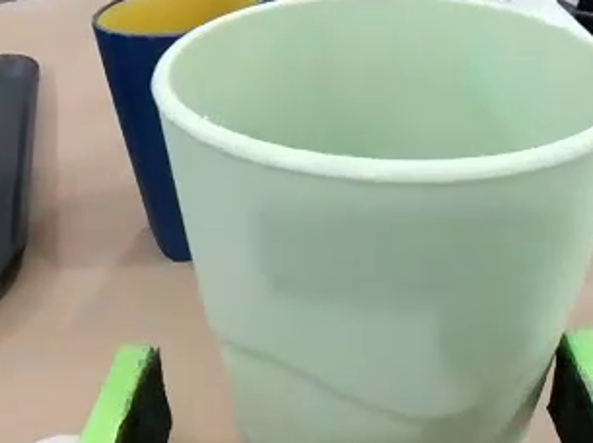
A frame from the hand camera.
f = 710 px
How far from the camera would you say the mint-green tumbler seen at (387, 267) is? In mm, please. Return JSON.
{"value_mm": 94}
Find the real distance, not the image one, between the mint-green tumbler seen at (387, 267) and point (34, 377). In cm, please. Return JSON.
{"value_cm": 22.7}
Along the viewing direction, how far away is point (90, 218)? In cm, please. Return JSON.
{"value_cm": 37.4}
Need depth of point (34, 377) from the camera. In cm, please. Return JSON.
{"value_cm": 27.6}
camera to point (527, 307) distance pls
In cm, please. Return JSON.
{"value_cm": 10.3}
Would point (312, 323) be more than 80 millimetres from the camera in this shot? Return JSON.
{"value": true}
